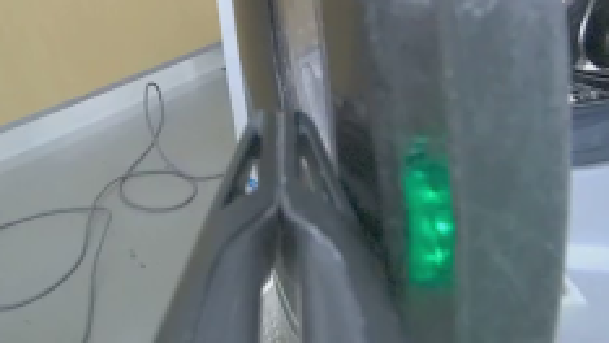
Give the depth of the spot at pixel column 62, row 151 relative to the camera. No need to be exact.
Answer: 1.08 m
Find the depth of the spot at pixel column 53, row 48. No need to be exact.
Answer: 1.04 m
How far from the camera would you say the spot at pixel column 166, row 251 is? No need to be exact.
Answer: 0.83 m
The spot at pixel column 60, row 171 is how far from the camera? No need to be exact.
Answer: 1.02 m
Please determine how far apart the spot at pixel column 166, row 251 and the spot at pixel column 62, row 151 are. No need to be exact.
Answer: 0.42 m
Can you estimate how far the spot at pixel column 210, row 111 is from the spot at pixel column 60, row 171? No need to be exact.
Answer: 0.35 m
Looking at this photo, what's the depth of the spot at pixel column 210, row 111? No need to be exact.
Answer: 1.18 m
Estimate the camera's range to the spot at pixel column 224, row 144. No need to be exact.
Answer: 1.08 m
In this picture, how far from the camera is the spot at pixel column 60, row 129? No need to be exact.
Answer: 1.13 m
